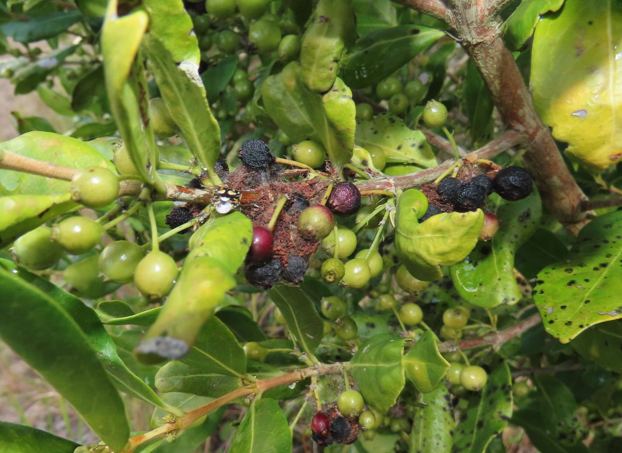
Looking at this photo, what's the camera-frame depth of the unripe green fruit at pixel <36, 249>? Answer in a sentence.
The estimated depth of the unripe green fruit at pixel <36, 249> from the camera is 10.4 centimeters.
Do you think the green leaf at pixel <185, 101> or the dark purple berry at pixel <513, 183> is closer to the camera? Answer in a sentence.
In the comparison between the green leaf at pixel <185, 101> and the dark purple berry at pixel <513, 183>, the closer to the camera is the green leaf.
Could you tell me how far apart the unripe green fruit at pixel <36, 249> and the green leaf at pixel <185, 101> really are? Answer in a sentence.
The segment joining the unripe green fruit at pixel <36, 249> and the green leaf at pixel <185, 101> has a length of 3.3 centimeters.
